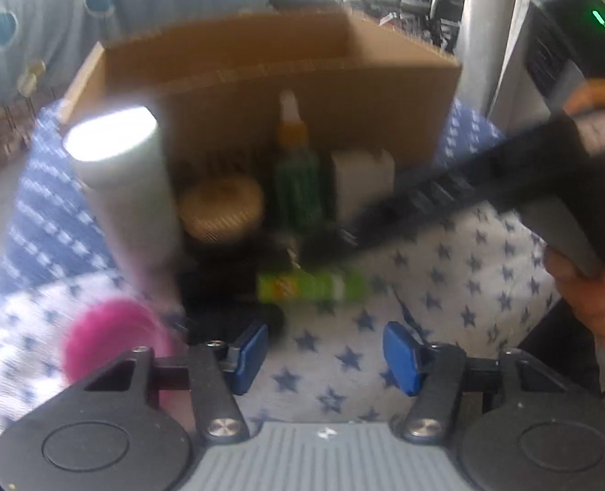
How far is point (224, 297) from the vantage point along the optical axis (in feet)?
0.67

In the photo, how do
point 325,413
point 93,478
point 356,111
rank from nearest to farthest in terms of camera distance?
point 93,478 → point 325,413 → point 356,111

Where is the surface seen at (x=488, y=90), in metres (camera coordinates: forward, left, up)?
(1.039, -0.681, 0.585)

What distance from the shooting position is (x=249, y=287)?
8.11 inches

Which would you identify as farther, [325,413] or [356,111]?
[356,111]

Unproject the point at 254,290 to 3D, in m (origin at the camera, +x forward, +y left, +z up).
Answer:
(0.206, 0.029, -0.027)

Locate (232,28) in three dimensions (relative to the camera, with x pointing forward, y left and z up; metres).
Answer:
(0.340, 0.087, 0.256)

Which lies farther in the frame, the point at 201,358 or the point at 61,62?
the point at 61,62

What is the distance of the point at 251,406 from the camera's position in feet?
0.56

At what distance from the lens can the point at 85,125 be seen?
0.16m

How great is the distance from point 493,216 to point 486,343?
129 millimetres

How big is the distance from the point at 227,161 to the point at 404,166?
0.559 feet

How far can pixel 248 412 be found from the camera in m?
0.17

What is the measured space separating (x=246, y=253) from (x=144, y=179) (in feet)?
0.28

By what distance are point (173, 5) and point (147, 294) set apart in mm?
1758

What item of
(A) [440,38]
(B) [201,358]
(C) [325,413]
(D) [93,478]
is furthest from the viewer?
(A) [440,38]

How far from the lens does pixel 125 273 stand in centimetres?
20.7

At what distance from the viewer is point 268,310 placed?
201mm

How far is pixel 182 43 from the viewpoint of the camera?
1.081 feet

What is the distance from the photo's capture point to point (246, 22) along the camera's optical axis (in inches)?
13.37

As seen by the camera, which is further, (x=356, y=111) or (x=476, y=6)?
(x=476, y=6)

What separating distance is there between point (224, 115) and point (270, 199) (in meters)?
0.08

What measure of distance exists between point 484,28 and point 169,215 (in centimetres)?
123.2
